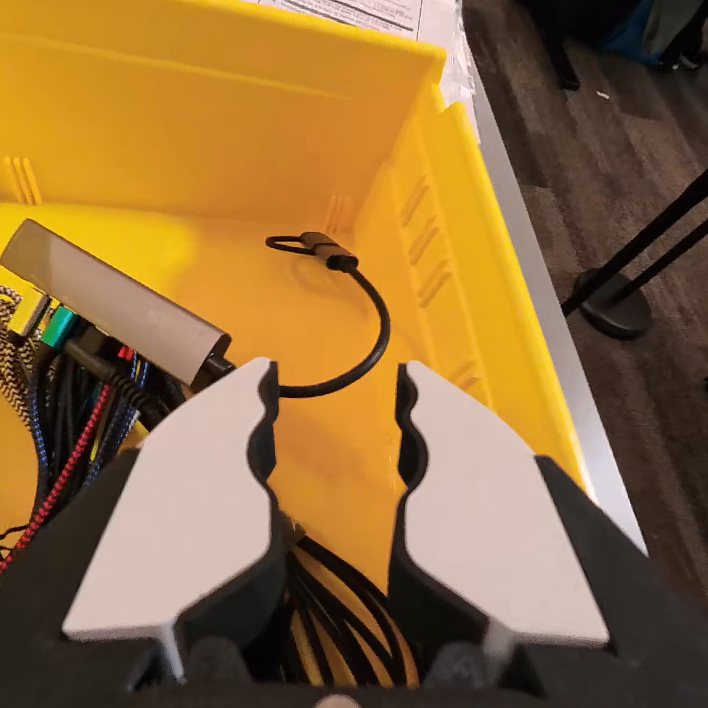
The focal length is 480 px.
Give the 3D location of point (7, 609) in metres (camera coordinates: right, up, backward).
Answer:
(-0.047, -0.035, -0.061)

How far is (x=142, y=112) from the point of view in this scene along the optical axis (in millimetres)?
218

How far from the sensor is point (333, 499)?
209 mm

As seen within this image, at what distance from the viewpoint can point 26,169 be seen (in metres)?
0.227

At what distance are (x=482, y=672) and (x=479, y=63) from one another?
224.4 centimetres

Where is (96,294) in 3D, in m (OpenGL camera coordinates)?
(-0.088, 0.019, -0.164)

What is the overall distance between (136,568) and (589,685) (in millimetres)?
62

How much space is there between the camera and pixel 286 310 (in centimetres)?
25.3

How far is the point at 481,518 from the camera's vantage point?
7.9 cm

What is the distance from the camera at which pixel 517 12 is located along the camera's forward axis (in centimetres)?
224.9

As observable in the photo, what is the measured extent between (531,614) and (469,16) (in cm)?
251.8

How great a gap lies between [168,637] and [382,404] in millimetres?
184

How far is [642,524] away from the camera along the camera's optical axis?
1.122 metres

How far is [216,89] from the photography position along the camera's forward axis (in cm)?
21.6

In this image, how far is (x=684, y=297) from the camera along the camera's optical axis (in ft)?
5.220

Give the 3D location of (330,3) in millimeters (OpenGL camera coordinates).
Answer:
(-20, 281, -418)
